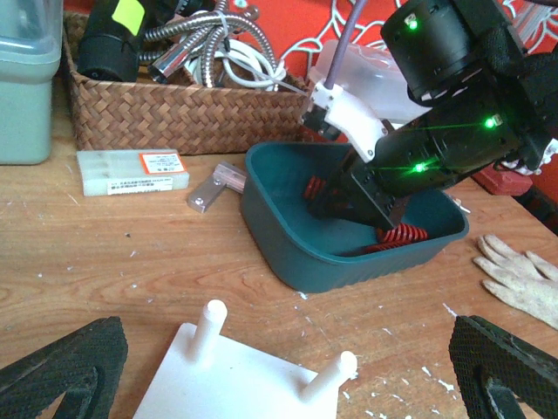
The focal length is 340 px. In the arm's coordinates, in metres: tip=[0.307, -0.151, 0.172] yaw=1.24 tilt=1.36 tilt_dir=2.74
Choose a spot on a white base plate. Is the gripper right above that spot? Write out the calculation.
White base plate: at (227, 388)
Going straight down, the gripper lands: below the picture
Error right in the picture ~ 0.007 m
Error up in the picture ~ 0.046 m
Picture right, in the arm's axes = (cos(yaw), sin(yaw)) = (cos(1.24), sin(1.24)) = (0.325, 0.946)
Picture up, in the arm's axes = (-sin(yaw), cos(yaw)) = (-0.946, 0.325)
Move = error right * picture right + error up * picture up = 0.007 * (0.325, 0.946) + 0.046 * (-0.946, 0.325) = (-0.041, 0.022) m
Target = tip + move = (0.307, -0.151) + (-0.041, 0.022) = (0.266, -0.129) m
Length of the move = sqrt((-0.041)**2 + 0.022**2) = 0.047 m
Lined up (within 0.02 m)? 0.047 >= 0.02, so no
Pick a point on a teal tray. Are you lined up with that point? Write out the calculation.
Teal tray: at (261, 218)
Going straight down, the gripper lands: below the picture
Error right in the picture ~ 0.013 m
Error up in the picture ~ 0.184 m
Picture right, in the arm's axes = (cos(yaw), sin(yaw)) = (cos(1.24), sin(1.24)) = (0.325, 0.946)
Picture up, in the arm's axes = (-sin(yaw), cos(yaw)) = (-0.946, 0.325)
Move = error right * picture right + error up * picture up = 0.013 * (0.325, 0.946) + 0.184 * (-0.946, 0.325) = (-0.170, 0.072) m
Target = tip + move = (0.307, -0.151) + (-0.170, 0.072) = (0.137, -0.079) m
Length of the move = sqrt((-0.170)**2 + 0.072**2) = 0.185 m
Lined up (within 0.02 m)? 0.185 >= 0.02, so no
